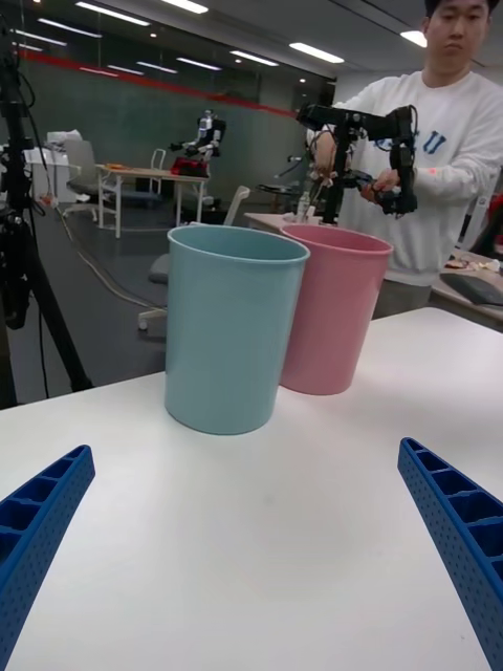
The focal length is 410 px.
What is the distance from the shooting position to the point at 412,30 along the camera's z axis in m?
4.217

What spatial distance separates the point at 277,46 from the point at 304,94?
29.89 inches

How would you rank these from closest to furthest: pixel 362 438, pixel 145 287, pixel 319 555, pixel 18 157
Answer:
1. pixel 319 555
2. pixel 362 438
3. pixel 18 157
4. pixel 145 287

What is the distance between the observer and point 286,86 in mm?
5350

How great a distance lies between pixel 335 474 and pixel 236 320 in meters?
0.194

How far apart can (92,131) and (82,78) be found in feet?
1.740

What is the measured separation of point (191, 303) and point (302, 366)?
0.708ft

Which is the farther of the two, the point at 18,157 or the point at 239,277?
the point at 18,157

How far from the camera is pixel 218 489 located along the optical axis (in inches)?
15.16

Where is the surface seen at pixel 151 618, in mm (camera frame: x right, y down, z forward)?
(-67, 190, 276)

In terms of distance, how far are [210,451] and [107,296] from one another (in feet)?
8.598

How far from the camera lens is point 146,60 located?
4.664 m

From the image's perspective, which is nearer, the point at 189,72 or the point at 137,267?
the point at 137,267

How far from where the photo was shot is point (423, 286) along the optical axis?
3.906ft

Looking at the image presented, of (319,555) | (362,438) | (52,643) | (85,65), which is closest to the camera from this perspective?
(52,643)

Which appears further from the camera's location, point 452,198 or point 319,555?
point 452,198

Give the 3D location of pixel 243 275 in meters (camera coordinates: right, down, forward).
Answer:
(-0.006, -0.055, 0.364)

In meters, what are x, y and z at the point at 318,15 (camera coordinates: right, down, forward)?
(0.690, -3.272, 4.137)

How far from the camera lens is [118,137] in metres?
4.766

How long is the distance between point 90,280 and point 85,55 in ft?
9.829

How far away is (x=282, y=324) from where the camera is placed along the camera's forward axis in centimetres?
42.2

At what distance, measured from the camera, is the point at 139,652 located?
0.846ft

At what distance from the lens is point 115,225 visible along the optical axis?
4.385m
